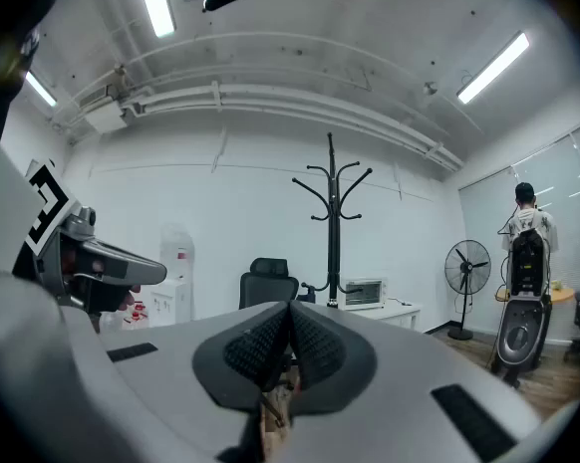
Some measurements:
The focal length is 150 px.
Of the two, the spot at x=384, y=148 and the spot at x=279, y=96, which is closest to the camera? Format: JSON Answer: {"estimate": "spot at x=279, y=96"}
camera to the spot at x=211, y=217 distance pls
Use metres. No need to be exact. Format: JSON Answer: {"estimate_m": 1.5}
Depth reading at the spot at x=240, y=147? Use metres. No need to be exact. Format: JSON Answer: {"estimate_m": 1.8}
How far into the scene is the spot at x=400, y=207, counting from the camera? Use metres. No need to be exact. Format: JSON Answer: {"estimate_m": 2.0}
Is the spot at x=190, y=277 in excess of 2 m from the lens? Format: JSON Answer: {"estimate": false}
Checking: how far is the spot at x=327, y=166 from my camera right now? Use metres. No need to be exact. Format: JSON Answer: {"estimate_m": 1.9}
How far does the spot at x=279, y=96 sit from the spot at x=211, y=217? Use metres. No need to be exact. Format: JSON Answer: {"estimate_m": 1.6}
